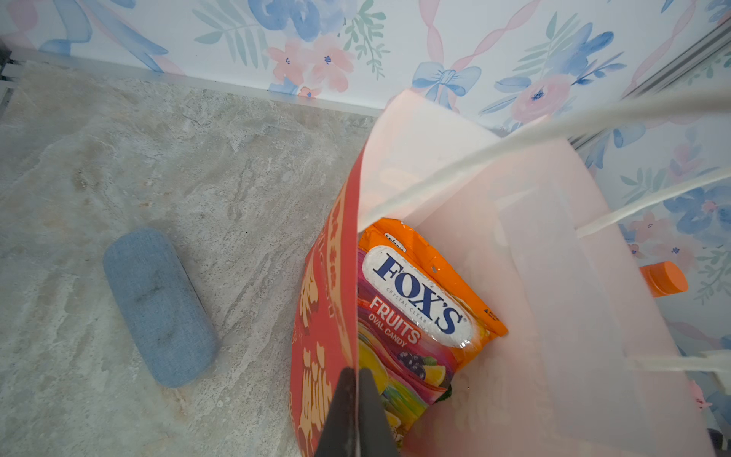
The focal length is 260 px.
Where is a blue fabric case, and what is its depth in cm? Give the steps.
Position in the image: (163, 313)
Opposite edges: (124, 235), (195, 377)
Size in pixels = sqrt((195 - 124)**2 + (377 - 235)**2) = 159 px
Physical size ~ 15.7 cm
Depth = focal length * physical size / size in pixels = 260 * 15.7 / 159 = 25.7 cm
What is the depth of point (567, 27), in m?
0.465
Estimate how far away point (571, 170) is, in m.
0.152
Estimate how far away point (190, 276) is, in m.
0.301
